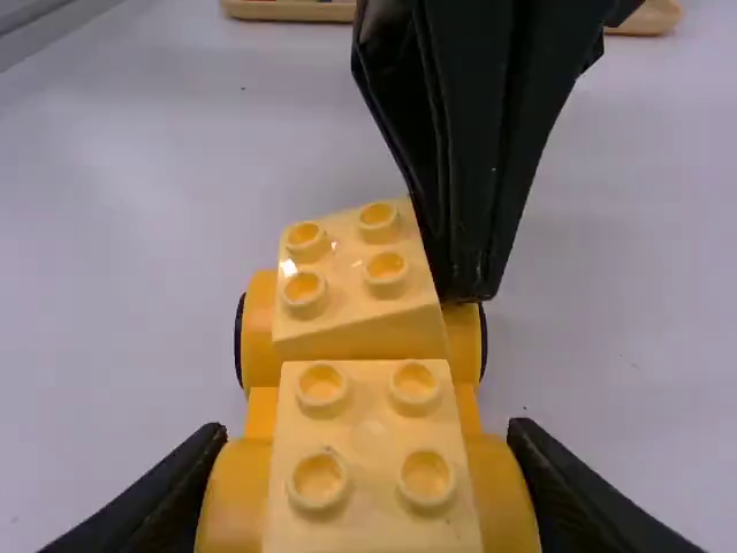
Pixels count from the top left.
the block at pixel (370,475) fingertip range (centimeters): 2.6
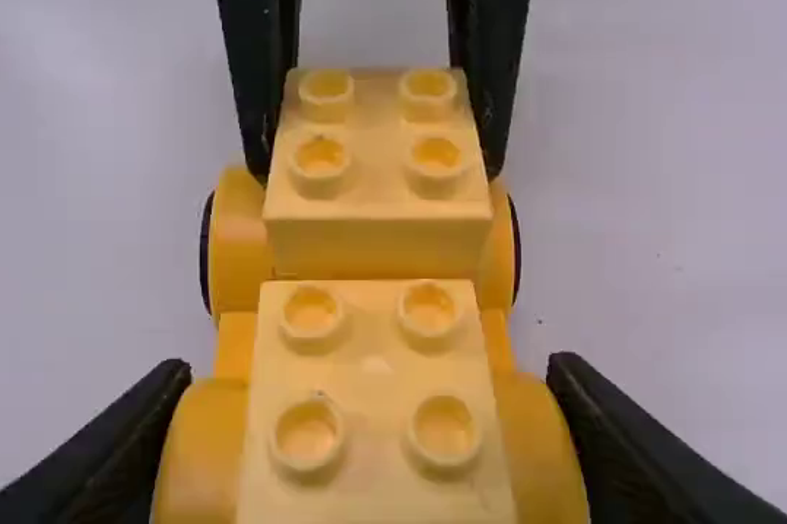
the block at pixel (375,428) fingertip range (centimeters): 2.5
